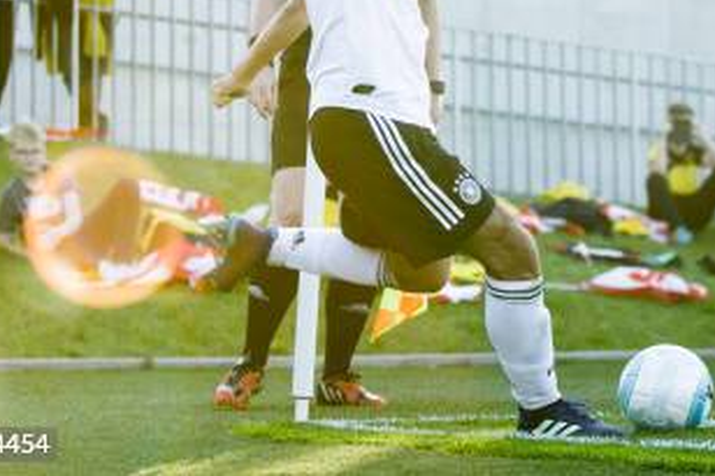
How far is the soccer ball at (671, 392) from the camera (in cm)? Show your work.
Opposite edges: (616, 390), (714, 390)
Real span ≈ 34.0 cm
Span in the image = 714 - 616 = 98 px
Focal length ≈ 2310 px
Distance = focal length × real span / span in the image = 2310 × 34.0 / 98 = 801.4 cm
